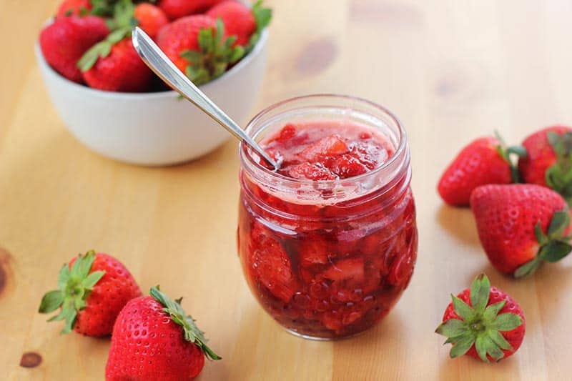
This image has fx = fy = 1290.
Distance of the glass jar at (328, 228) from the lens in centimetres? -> 55.9 cm
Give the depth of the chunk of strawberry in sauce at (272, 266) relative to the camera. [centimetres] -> 57.7 cm
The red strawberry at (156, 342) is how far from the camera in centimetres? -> 56.4 cm
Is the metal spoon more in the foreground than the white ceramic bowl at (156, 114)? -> yes
